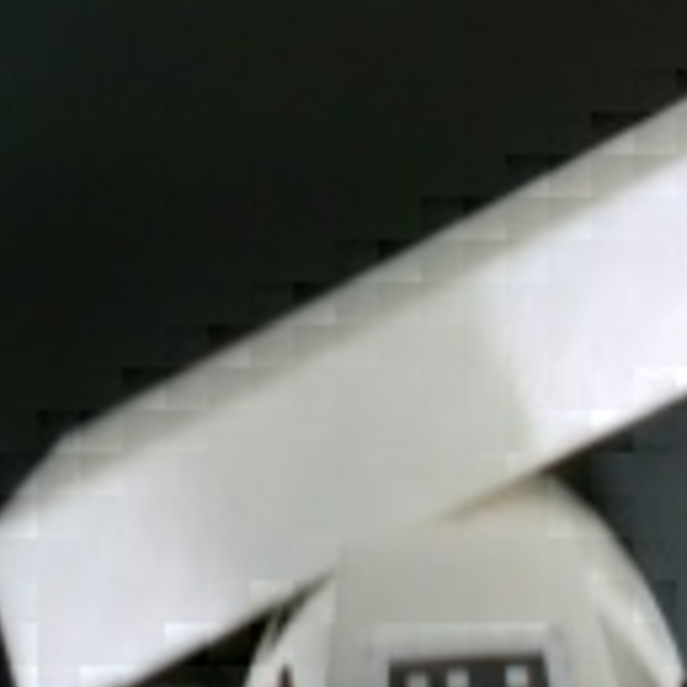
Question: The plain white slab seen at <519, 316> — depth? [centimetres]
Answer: Looks like 12.9 centimetres.

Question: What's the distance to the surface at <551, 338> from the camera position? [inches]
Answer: Approximately 5.1 inches.

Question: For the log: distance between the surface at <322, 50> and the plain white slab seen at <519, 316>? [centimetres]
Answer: About 5.0 centimetres apart.

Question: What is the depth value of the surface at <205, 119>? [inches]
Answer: Looks like 6.3 inches.

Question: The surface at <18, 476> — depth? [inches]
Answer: That's 6.9 inches.

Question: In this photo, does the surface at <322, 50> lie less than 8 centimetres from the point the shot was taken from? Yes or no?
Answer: No

